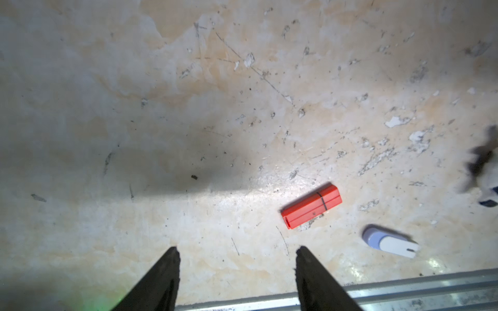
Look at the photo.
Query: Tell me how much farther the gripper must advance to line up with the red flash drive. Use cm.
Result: The red flash drive: 6.0 centimeters.
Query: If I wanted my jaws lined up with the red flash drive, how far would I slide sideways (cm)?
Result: Around 6.4 centimeters to the right.
